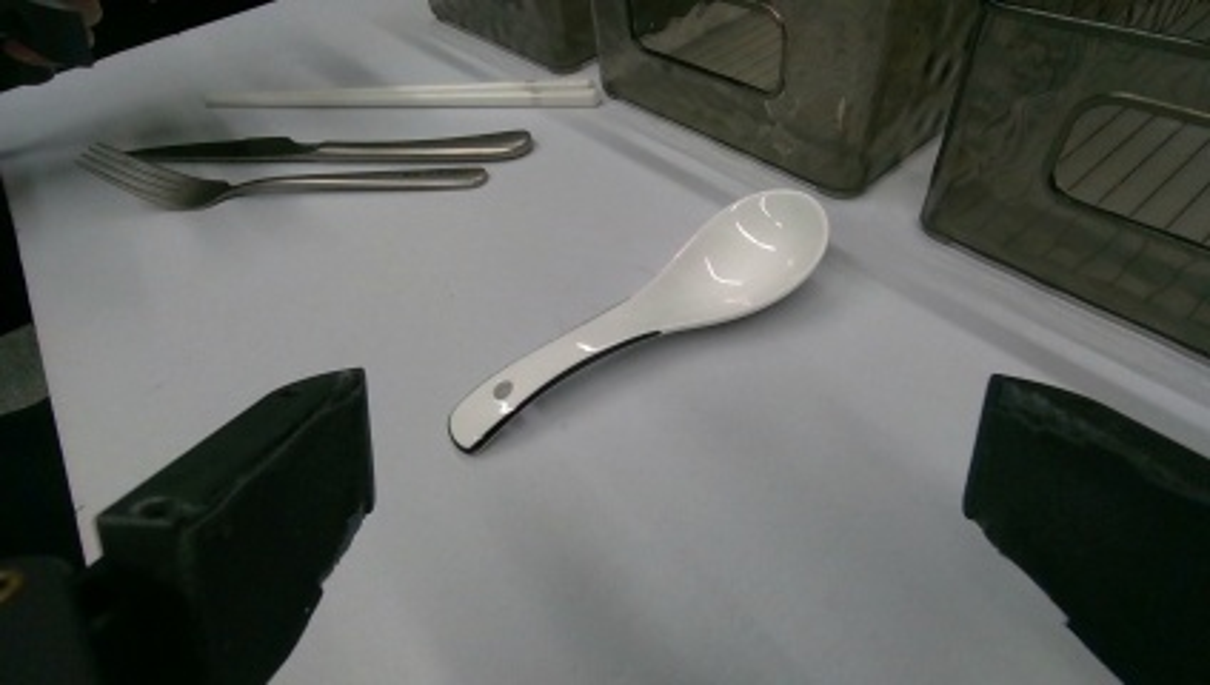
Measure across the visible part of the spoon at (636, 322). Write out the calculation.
True size ≈ 13.2 cm
Endpoints: (453, 433), (822, 211)
Size in the image = √((822 − 453)² + (433 − 211)²) = 431 px
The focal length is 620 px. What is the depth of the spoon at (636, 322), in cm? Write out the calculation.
Depth = focal length × true size ÷ size in the image = 620 × 13.2 ÷ 431 = 19.0 cm
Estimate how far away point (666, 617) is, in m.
0.142
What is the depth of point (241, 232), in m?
0.276
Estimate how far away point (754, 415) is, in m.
0.175
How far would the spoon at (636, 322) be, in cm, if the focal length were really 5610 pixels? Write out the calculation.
Depth = focal length × true size ÷ size in the image = 5610 × 13.2 ÷ 431 = 171.8 cm
